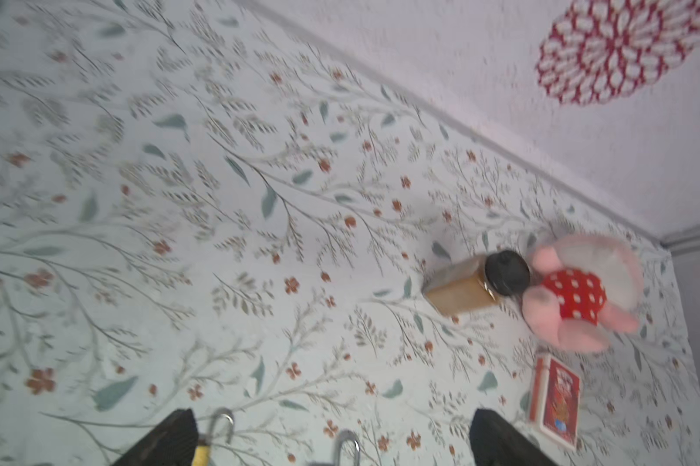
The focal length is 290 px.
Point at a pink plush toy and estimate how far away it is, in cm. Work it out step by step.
Location: (586, 294)
Edge pixels: (576, 351), (589, 235)
Size in pixels = √((589 − 576)² + (351 − 235)²) = 117 px
True size ≈ 15.8 cm
Depth = focal length × true size / size in pixels = 290 × 15.8 / 117 = 39.2 cm
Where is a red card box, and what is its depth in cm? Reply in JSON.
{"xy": [556, 383], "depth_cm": 36.7}
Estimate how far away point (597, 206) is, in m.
0.567
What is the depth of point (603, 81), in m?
0.417
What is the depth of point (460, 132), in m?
0.478
